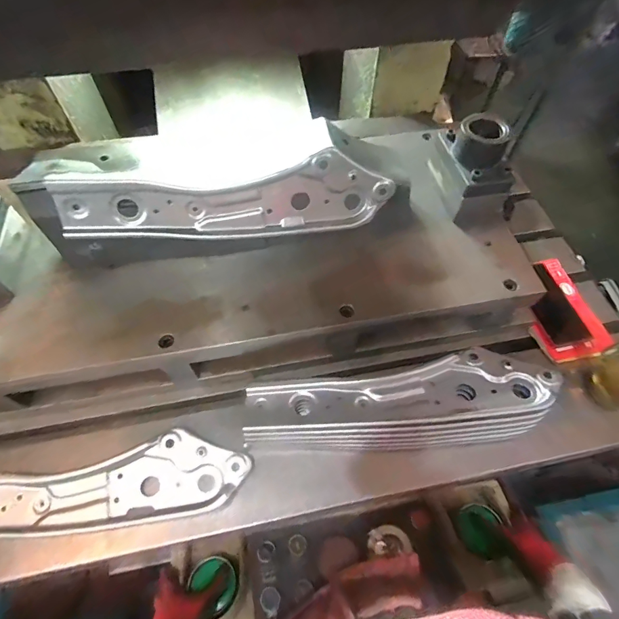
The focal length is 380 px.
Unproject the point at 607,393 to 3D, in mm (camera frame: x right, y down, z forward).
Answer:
(473, 133, 606)

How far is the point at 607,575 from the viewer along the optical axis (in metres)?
1.14

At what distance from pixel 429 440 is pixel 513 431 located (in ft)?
0.38

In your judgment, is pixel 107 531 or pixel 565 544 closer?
pixel 107 531

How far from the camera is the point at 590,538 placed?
1.23m

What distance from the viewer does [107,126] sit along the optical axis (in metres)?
1.02

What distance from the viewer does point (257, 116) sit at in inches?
44.05

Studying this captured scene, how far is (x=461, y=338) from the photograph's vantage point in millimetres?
649

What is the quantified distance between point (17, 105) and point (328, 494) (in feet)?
3.08

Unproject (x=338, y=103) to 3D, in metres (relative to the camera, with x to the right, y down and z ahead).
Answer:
(0.089, -0.622, 1.150)

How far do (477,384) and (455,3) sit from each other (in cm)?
44.4

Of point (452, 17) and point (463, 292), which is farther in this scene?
point (463, 292)

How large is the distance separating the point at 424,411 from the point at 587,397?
0.30 metres

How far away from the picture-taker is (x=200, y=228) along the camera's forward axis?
0.52m

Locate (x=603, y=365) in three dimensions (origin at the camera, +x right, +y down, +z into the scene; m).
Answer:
(0.466, 0.088, 0.604)

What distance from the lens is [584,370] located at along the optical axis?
639mm

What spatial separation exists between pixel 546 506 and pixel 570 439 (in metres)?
0.88

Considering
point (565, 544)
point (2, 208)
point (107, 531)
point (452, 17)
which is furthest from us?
point (565, 544)

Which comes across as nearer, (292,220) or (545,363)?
(292,220)

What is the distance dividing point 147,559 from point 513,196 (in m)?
1.01

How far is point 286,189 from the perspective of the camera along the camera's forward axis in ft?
1.72

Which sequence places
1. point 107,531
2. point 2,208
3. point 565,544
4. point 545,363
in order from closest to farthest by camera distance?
point 107,531 < point 2,208 < point 545,363 < point 565,544

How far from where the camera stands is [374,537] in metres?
0.60
